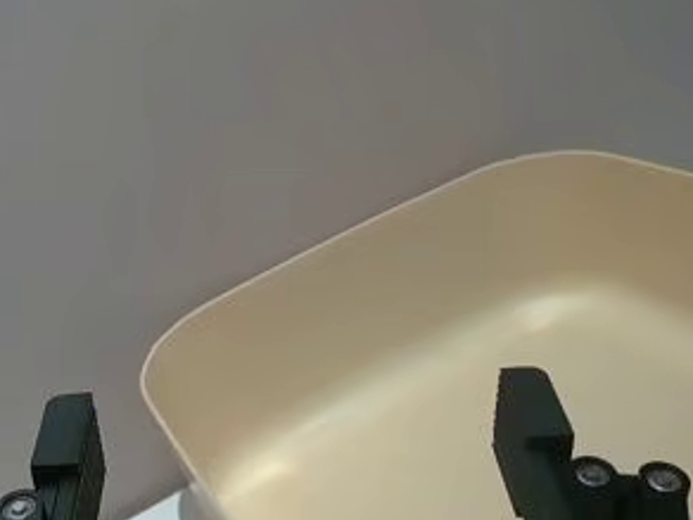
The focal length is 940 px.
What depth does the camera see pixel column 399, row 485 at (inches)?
It's roughly 14.6 inches from the lens.

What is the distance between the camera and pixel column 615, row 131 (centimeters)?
I'd say 51.4 centimeters.

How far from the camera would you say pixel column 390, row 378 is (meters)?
The depth is 0.429 meters.

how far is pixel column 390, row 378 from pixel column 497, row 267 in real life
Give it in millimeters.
The distance is about 84 millimeters.

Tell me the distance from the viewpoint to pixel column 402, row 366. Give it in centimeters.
Close to 43.5 centimeters.

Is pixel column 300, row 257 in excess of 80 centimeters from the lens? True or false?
False

